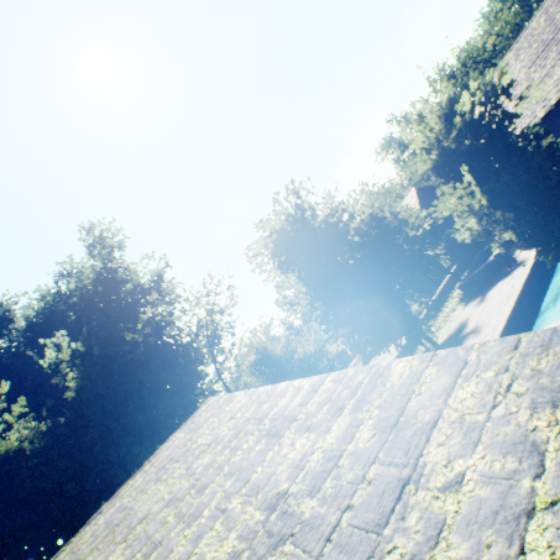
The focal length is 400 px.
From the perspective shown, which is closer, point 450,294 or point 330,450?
point 330,450

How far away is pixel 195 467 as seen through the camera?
531 centimetres

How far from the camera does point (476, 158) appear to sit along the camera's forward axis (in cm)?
755

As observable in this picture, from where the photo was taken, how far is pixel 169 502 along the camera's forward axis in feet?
16.1

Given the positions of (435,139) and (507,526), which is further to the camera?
(435,139)

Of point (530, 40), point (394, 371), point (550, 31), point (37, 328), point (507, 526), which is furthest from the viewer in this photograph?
point (37, 328)

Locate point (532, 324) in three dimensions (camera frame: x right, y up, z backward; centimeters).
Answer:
(980, -173, -1466)

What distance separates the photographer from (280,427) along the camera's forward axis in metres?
4.39

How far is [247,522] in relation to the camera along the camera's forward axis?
322 centimetres

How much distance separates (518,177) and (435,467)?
246 inches

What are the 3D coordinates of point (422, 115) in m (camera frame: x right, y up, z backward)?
(2.91, 3.34, -7.80)

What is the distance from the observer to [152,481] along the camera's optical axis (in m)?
6.26

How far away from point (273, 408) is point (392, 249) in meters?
8.72

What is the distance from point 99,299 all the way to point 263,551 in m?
49.2

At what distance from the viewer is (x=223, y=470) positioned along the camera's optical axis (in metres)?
4.54

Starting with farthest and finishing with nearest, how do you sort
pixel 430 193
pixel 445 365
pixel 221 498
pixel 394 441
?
pixel 430 193 > pixel 221 498 > pixel 445 365 > pixel 394 441

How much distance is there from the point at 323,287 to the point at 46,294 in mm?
44834

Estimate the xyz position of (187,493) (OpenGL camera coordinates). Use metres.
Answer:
(-1.06, -2.50, -4.74)

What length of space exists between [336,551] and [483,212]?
284 inches

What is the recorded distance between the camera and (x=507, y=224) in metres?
7.78

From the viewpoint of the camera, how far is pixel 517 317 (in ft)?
48.1

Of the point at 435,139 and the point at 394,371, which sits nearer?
the point at 394,371

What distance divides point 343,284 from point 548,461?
11.4 meters
